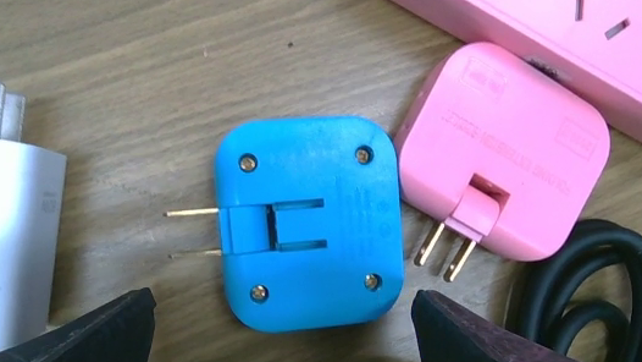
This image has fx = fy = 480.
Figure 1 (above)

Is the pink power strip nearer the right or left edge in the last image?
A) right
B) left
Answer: A
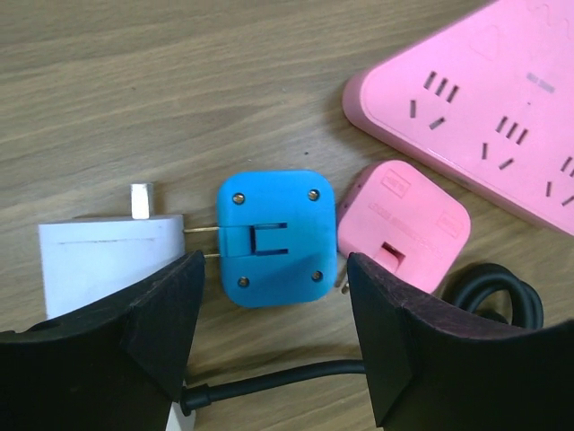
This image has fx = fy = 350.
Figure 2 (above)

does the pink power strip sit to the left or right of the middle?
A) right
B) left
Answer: A
